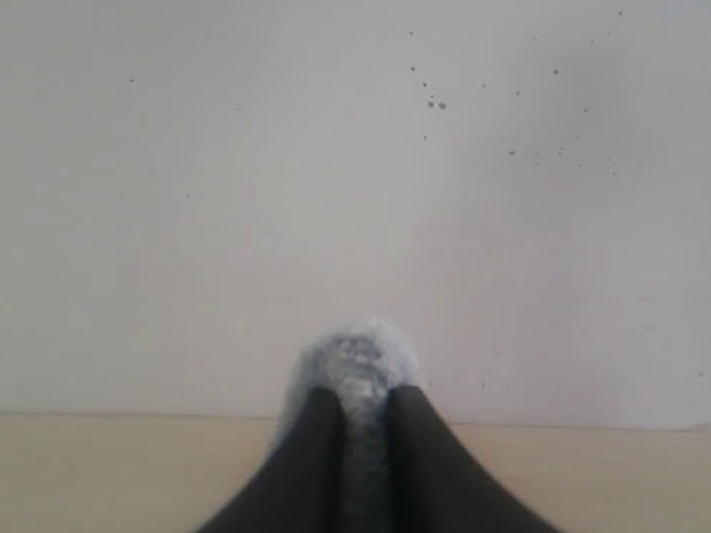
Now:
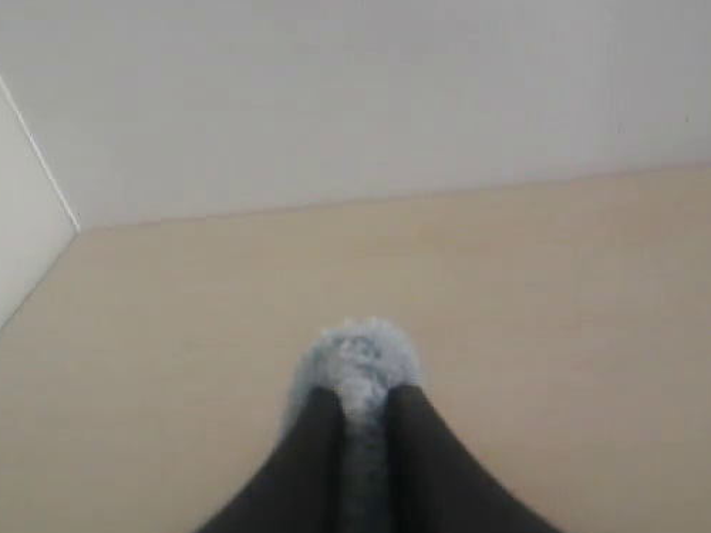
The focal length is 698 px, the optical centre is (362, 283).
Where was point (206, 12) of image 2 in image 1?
[71, 238]
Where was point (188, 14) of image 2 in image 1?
[52, 237]
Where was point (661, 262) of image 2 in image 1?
hidden
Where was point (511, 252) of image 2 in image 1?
hidden
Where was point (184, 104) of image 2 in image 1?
[27, 311]
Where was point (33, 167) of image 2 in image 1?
out of view
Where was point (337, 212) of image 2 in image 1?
[162, 432]
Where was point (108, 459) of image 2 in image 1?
out of view
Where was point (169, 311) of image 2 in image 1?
out of view
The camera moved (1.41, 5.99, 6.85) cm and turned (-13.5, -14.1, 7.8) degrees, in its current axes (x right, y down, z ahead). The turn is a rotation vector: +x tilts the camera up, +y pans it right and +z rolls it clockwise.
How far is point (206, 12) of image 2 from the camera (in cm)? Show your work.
In image 1: (71, 238)
Lens distortion: small
Without the rotation = (71, 238) rotated by (13.5, 14.1, -7.8) degrees = (236, 104)
Shift in y = 104 − 12 = 92 px
Pixels from centre = 104 − 283 = -179 px
Depth = (focal length × move down − pixels from centre × move ahead) / shift = (698 × 5.99 − (-179) × 6.85) / 92 = (4181.02 − (-1226.15)) / 92 = 5407.17 / 92 = 58.8 cm
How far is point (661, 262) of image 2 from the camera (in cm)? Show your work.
In image 1: hidden, so can't triangulate
Depth ≈ 50.8 cm
